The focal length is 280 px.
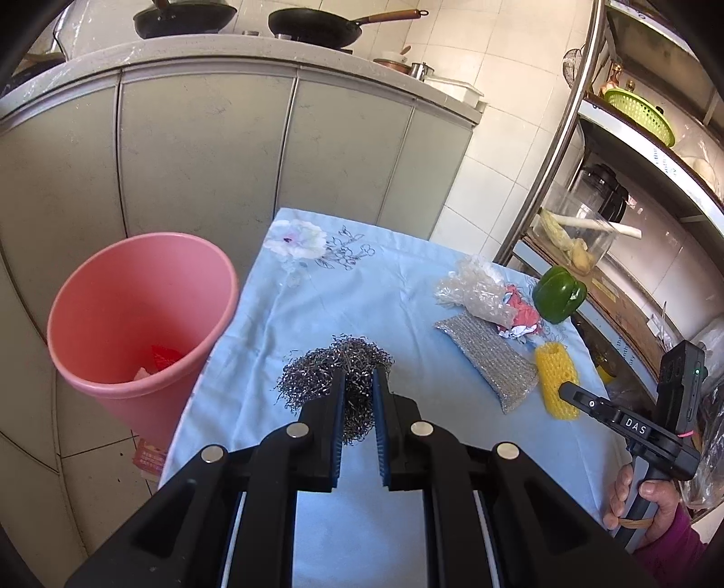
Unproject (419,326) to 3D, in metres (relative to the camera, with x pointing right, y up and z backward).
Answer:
(0.063, -0.021, -0.291)

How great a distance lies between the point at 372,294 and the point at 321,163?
0.529m

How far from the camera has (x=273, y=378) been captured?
20.3 centimetres

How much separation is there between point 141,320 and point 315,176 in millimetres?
562

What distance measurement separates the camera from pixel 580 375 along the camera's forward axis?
305 mm

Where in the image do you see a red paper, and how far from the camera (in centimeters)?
(150,457), 27.5 centimeters

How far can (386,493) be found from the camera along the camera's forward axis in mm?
158

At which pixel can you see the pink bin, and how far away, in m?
(135, 316), 0.298 m

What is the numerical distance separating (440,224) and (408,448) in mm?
1239

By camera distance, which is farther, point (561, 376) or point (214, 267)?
point (214, 267)

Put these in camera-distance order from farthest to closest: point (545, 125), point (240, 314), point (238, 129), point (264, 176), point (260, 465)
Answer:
1. point (545, 125)
2. point (264, 176)
3. point (238, 129)
4. point (240, 314)
5. point (260, 465)

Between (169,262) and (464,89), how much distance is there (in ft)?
3.377

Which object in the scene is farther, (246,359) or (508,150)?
(508,150)

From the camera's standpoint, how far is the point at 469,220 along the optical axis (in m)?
1.066

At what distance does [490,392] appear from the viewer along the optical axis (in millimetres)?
248

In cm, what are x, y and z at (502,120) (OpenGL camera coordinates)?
(54.6, 71.0, -78.8)

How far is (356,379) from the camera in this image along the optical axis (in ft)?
0.399

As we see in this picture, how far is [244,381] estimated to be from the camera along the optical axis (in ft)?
0.620

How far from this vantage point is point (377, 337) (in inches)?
10.39
